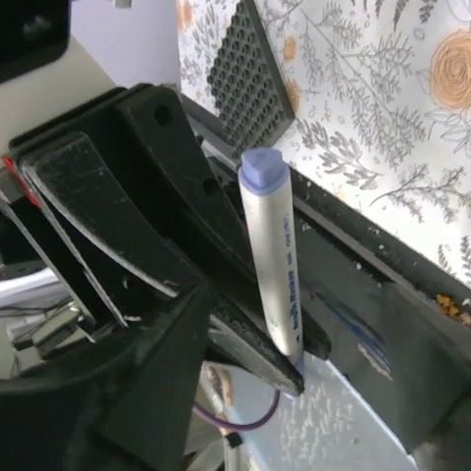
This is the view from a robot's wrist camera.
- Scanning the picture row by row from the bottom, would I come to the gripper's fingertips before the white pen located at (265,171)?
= yes
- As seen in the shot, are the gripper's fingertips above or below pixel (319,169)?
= below
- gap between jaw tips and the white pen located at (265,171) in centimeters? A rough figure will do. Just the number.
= 6
